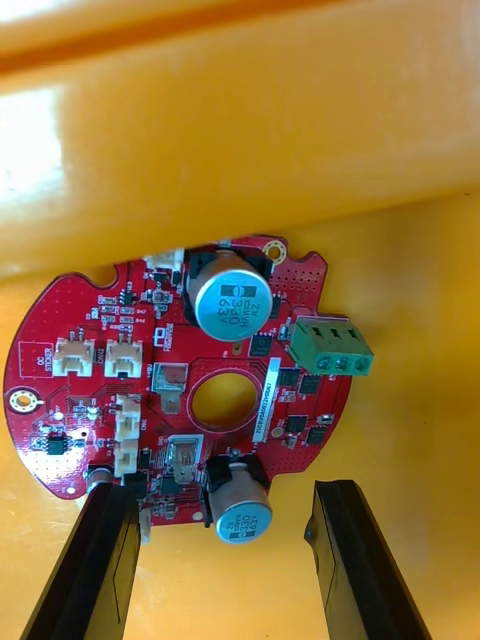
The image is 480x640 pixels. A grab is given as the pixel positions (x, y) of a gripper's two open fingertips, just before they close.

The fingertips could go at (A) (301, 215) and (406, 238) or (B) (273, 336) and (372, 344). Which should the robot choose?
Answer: B

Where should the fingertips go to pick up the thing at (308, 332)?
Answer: [[316, 391], [333, 281]]

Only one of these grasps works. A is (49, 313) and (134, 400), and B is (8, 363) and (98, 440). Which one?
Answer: A

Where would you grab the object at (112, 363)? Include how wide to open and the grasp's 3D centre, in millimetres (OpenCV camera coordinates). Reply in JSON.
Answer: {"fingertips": [[91, 408], [108, 298]], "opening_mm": 29, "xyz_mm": [-30, 11, 91]}

